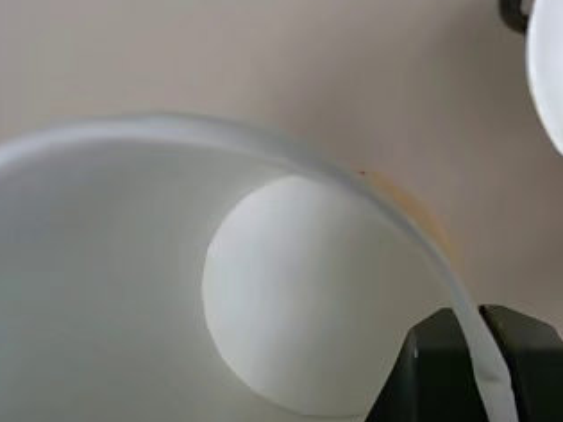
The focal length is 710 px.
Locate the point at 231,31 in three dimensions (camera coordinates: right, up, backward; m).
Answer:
(-0.025, 0.096, -0.398)

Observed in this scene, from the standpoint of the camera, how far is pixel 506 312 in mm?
80

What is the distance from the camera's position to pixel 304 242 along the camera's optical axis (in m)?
0.140

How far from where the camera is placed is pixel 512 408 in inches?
2.50

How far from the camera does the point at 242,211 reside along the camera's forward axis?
0.466ft

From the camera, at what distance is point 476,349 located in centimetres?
6.8

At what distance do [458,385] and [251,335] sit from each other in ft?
0.275

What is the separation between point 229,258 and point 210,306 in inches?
0.45

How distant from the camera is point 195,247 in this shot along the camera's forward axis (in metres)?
0.140

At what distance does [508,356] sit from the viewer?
0.227ft

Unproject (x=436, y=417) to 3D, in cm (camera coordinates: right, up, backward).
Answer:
(1.5, -2.0, -6.4)

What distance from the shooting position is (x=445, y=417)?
0.064m

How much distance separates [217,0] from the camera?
401 mm

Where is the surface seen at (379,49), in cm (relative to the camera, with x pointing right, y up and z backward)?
(4.7, 7.6, -33.8)

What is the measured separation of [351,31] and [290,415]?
0.241 meters
